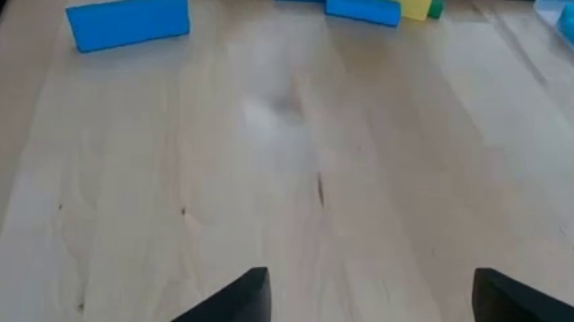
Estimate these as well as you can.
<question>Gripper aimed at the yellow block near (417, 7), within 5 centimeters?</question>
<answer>no</answer>
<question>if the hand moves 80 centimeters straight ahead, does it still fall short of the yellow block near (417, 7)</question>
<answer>no</answer>
